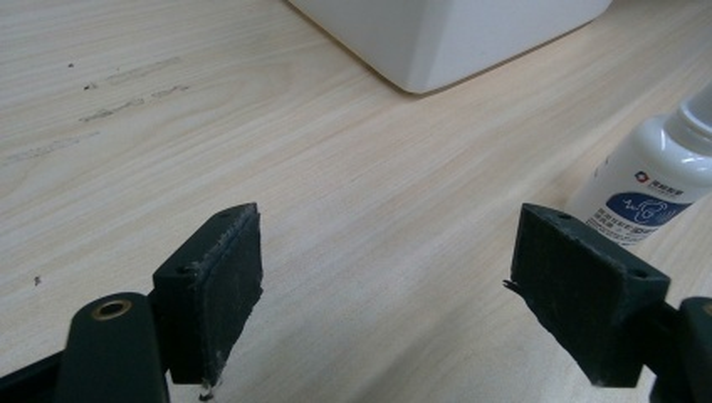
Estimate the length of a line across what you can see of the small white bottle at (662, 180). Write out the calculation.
True size ≈ 3.0 cm
Edge pixels: (629, 136), (683, 209)
Size in pixels = √((683 - 629)² + (209 - 136)²) = 91 px
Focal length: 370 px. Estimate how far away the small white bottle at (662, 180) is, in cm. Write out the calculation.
Depth = focal length × true size / size in pixels = 370 × 3.0 / 91 = 12.2 cm
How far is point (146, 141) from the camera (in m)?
0.168
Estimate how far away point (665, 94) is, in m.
0.239
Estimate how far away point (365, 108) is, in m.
0.197
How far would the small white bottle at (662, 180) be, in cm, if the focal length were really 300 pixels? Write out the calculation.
Depth = focal length × true size / size in pixels = 300 × 3.0 / 91 = 9.9 cm
